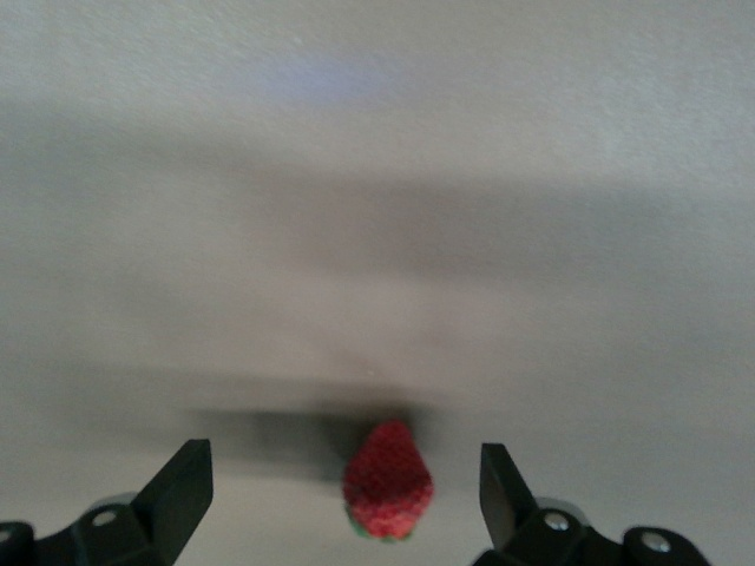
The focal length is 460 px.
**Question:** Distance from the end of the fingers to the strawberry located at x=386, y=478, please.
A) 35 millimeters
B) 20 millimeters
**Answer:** B) 20 millimeters

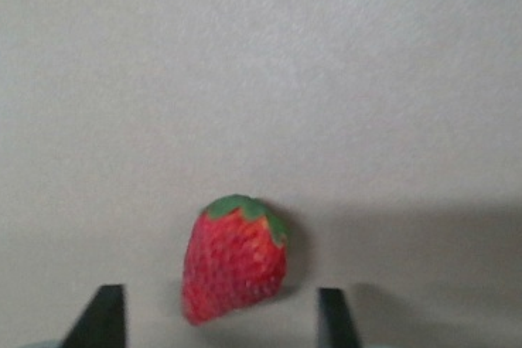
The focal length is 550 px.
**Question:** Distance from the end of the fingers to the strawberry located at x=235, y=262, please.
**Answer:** 16 millimeters

